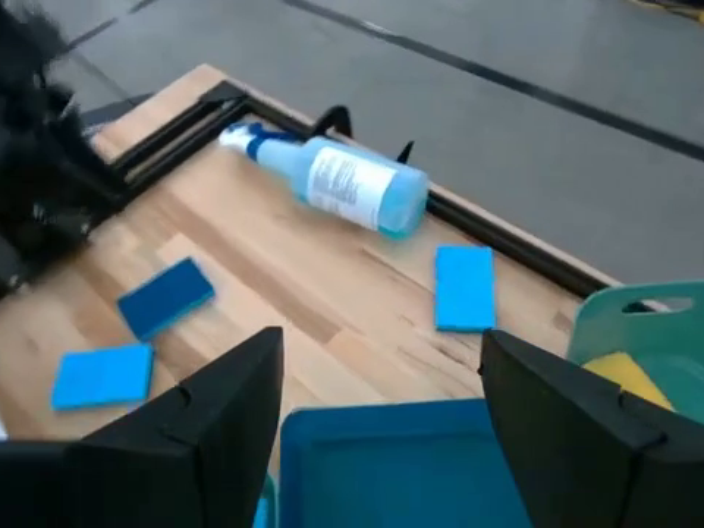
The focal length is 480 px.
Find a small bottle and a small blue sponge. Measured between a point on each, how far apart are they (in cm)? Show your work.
Small bottle: at (349, 182), depth: about 56.0 cm
Small blue sponge: at (101, 379), depth: about 52.1 cm
Difference in the image plane: about 35.1 cm
Depth difference = 56.0 - 52.1 = 3.9 cm
Straight-line distance = sqrt(difference in the image plane^2 + depth difference^2) = sqrt(35.1^2 + 3.9^2) = 35.3 cm
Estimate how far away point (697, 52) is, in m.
2.11
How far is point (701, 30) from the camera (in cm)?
219.2
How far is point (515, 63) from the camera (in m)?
2.20
